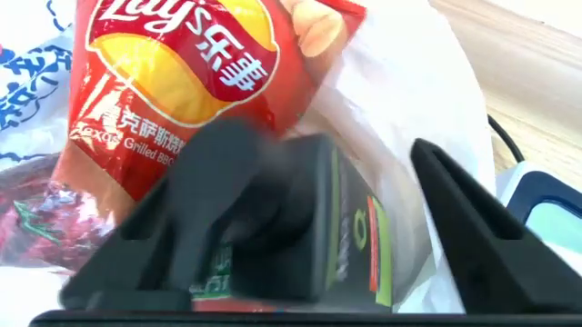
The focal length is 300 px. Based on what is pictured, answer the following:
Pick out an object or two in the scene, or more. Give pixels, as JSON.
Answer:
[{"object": "bottle", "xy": [336, 245]}, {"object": "chips", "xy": [173, 100]}]

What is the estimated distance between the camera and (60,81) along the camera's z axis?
7.55 inches
